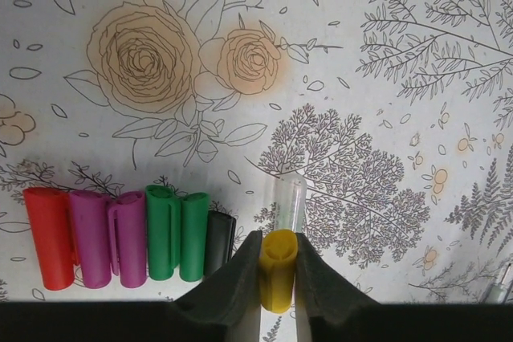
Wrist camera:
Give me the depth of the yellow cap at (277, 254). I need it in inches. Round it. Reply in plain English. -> The range from the camera to the yellow cap at (277, 254) is 4 inches.
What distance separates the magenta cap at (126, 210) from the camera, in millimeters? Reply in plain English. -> The distance from the camera to the magenta cap at (126, 210) is 134 millimeters.
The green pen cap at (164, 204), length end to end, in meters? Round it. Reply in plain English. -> Lengthwise, the green pen cap at (164, 204) comes in at around 0.04 meters.
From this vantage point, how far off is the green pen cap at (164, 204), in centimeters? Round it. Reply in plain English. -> From the lens, the green pen cap at (164, 204) is about 14 centimeters away.
